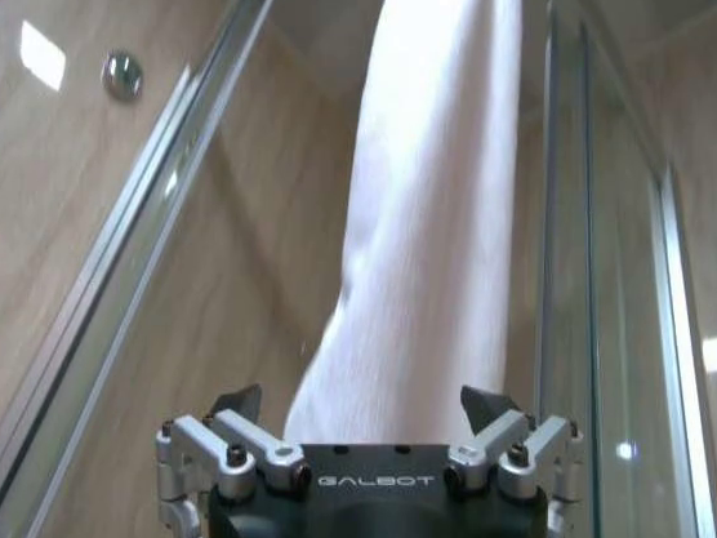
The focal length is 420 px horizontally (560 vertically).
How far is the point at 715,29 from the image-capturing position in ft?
3.51

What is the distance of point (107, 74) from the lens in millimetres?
994

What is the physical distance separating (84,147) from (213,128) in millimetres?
435

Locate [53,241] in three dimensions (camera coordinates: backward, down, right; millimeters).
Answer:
(-853, -43, -647)

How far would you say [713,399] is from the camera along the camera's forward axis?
77.1 cm

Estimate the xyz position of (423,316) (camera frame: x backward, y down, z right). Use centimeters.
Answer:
(-22.7, 1.9, 3.5)

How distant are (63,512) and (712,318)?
1276 mm

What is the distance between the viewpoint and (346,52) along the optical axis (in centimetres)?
136.8

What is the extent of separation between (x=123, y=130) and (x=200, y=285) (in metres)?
0.34

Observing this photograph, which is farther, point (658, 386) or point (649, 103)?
point (649, 103)

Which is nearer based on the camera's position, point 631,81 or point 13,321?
point 13,321

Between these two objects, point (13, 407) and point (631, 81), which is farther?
point (631, 81)

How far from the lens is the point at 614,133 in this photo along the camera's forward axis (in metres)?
0.87

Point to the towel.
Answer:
(440, 201)

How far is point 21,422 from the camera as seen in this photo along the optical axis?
29.73 inches

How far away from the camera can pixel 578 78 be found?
0.77 meters

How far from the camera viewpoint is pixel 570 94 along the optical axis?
0.76 metres

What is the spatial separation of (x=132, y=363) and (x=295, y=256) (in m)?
0.52
